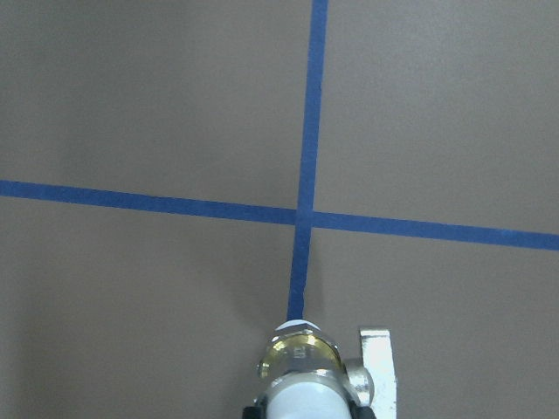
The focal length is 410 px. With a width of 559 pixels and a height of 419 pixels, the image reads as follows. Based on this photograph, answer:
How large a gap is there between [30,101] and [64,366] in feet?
0.56

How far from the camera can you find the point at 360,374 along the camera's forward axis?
0.18 meters

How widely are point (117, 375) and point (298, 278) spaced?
13.0 cm

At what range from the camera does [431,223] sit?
254mm

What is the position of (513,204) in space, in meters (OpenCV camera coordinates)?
(0.146, -0.004, 0.253)

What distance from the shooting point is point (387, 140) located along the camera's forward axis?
0.26 meters

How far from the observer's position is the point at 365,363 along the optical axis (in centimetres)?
19.0

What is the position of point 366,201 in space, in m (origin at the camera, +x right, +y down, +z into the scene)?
(0.055, -0.006, 0.255)

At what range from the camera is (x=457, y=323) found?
0.25 metres

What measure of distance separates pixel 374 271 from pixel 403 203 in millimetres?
46

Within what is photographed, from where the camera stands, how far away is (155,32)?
260 millimetres

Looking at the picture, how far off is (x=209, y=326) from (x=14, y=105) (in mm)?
189

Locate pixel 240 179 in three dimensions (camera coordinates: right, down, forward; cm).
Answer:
(-2.5, -2.0, 25.7)

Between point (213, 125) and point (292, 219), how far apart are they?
0.08 m

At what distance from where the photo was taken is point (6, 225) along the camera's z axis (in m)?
0.26

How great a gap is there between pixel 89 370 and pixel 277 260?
13.8cm

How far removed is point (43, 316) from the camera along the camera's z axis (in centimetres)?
25.7

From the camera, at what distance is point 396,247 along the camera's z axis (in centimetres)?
25.4
